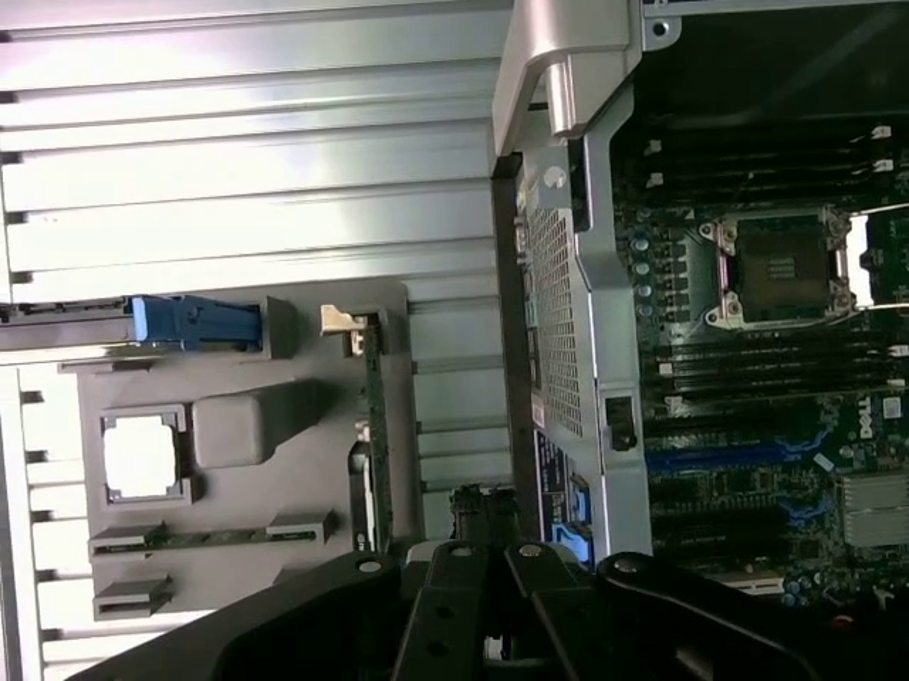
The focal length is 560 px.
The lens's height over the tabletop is 14.6 in.
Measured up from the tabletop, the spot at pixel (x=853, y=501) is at 0.8 in.
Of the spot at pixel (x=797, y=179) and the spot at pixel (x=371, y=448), the spot at pixel (x=797, y=179) is lower.
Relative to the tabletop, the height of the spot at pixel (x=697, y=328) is 0.6 in.
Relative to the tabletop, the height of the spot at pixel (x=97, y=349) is 6.0 in.
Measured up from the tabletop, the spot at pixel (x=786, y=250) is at 0.6 in.
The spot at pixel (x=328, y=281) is 0.0 in above the tabletop.
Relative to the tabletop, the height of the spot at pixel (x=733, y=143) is 0.7 in.
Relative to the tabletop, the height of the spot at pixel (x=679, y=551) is 0.7 in.
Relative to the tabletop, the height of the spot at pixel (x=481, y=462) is 0.0 in.
